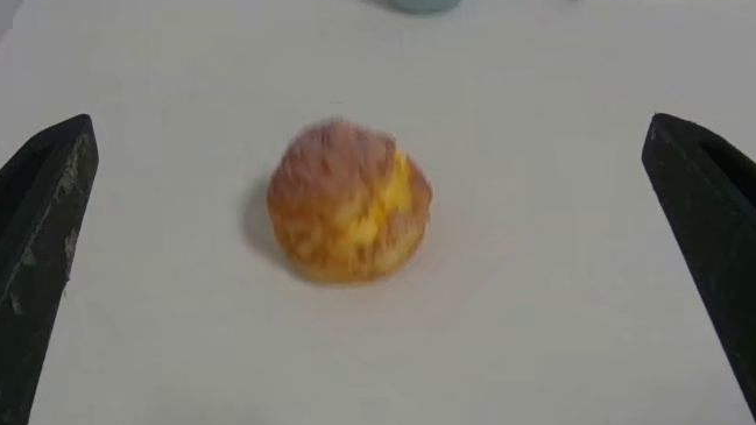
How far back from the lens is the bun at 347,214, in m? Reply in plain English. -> In this image, the depth of the bun at 347,214 is roughly 0.333 metres.
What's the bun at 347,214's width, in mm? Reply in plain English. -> The physical width of the bun at 347,214 comes out to 77 millimetres.
